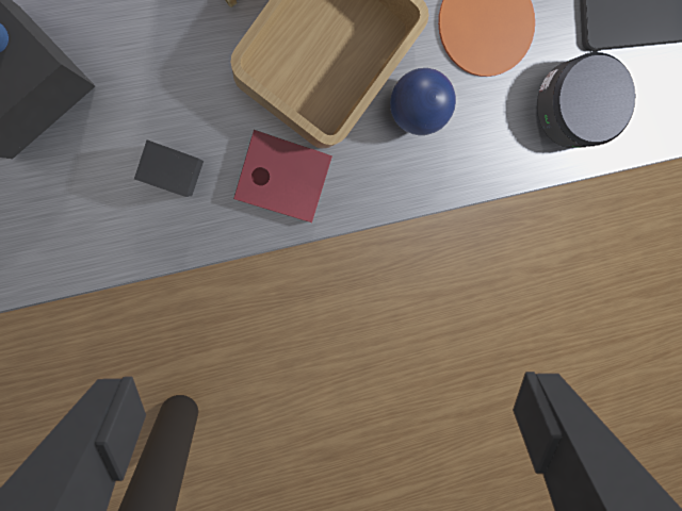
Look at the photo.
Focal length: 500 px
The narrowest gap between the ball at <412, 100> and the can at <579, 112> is 95 mm.
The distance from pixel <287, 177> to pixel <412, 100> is 124 mm.
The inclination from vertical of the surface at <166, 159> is 90°.
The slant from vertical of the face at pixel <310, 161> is 90°.
